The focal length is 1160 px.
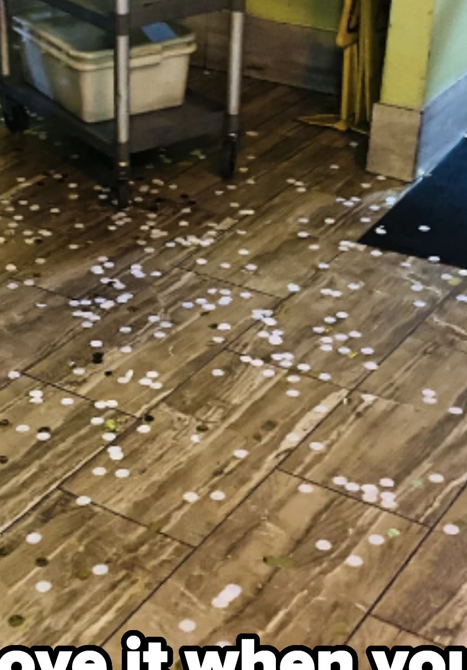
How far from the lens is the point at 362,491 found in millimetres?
1979

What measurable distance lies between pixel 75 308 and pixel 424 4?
118cm

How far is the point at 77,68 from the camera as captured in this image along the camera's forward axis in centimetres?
291

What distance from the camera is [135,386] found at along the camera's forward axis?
7.34 feet

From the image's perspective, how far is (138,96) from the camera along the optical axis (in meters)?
3.00

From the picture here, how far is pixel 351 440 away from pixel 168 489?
1.18 ft

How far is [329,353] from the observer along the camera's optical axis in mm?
2370

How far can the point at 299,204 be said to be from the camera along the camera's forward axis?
300 centimetres

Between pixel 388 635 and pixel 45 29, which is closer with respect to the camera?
pixel 388 635

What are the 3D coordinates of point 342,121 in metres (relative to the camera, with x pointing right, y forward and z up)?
(0.31, 3.44, 0.61)

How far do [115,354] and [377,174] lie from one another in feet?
3.71

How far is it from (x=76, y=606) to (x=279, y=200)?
155 cm

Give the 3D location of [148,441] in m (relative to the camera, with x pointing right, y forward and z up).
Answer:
(-0.15, 2.08, -0.19)

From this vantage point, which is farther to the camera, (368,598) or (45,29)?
(45,29)

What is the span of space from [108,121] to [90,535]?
1.45 meters

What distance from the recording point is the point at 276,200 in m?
3.02

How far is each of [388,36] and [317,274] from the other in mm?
744

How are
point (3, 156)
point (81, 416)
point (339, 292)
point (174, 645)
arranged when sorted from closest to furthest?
point (174, 645) → point (81, 416) → point (339, 292) → point (3, 156)

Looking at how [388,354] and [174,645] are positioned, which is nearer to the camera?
[174,645]

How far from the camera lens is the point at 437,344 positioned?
2.43m

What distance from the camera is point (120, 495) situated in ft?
6.35

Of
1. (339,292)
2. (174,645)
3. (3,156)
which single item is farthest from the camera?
(3,156)

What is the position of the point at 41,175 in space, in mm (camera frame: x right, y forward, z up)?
(-513, 3105, 425)
